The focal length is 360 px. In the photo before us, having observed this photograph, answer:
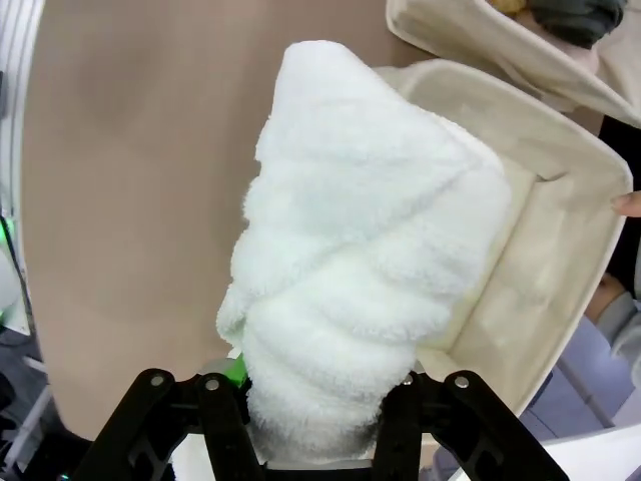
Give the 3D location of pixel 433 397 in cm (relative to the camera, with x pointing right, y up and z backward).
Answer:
(3.5, -4.7, -10.4)

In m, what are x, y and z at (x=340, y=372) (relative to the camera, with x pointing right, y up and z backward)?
(0.005, -0.033, -0.094)

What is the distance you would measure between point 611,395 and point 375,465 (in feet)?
7.945

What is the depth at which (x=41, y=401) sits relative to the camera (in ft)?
4.066

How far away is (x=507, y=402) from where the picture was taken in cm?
29.3

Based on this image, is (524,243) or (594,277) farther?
(524,243)

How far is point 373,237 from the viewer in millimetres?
92

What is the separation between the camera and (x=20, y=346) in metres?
1.311

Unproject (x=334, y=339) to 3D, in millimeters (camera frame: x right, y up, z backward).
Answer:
(3, -24, -94)

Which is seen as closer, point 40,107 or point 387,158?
point 387,158

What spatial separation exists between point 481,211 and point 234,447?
0.088m

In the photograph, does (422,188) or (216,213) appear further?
(216,213)

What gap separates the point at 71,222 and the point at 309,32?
288 millimetres

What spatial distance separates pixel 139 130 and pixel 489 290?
0.380 metres

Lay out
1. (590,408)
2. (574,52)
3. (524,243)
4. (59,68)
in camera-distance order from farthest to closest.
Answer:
1. (590,408)
2. (524,243)
3. (59,68)
4. (574,52)

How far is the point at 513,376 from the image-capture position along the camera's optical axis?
0.988 ft

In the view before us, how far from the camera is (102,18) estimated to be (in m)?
0.233

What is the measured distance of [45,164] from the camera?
0.912 feet

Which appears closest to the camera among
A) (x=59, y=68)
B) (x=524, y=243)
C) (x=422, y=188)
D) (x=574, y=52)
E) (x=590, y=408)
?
(x=422, y=188)

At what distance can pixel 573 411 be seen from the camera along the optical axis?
1.563 metres

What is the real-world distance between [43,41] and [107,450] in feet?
1.183

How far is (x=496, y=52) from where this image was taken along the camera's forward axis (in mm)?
201

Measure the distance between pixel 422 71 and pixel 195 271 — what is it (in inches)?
10.43
